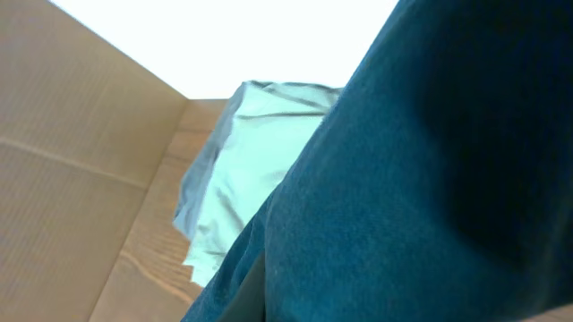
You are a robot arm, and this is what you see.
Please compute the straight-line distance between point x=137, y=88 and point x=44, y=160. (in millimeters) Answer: 196
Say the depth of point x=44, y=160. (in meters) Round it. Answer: 0.46
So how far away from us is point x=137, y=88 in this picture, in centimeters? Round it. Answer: 55
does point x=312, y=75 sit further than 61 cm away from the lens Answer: No.
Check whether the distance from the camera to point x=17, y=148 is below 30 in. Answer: Yes.
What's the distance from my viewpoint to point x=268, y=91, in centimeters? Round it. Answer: 40
